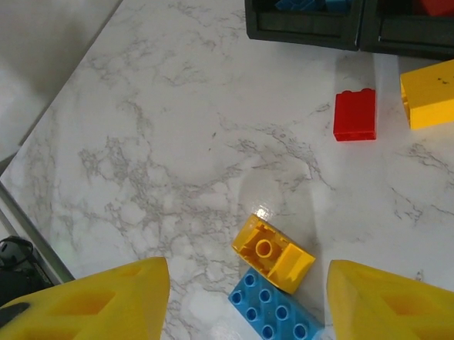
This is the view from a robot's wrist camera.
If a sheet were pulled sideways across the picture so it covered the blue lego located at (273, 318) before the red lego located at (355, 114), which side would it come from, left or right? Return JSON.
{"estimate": "left"}
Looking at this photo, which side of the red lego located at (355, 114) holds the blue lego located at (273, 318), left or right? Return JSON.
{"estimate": "left"}
